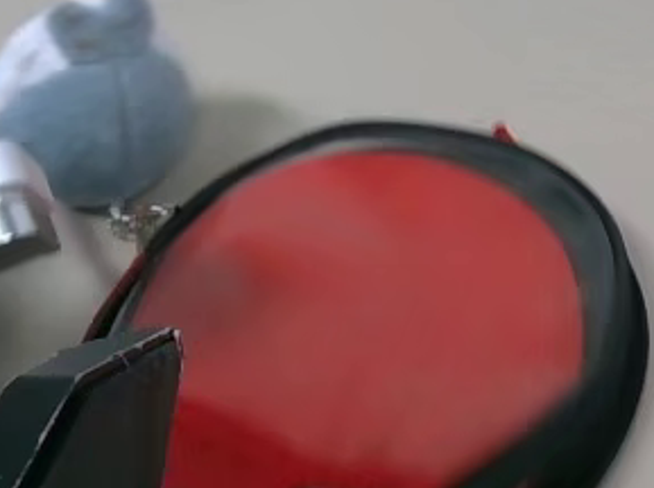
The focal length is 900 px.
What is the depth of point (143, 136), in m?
0.34
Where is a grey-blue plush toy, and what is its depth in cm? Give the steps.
Pixel: (82, 86)
Edge pixels: (42, 15), (132, 200)
Size in the image = sqrt((132 - 42)^2 + (200 - 15)^2) = 206 px
Actual size: about 7.7 cm
Distance = focal length * actual size / size in the image = 900 * 7.7 / 206 = 33.6 cm
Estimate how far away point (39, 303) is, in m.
0.32
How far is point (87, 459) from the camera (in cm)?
7.5
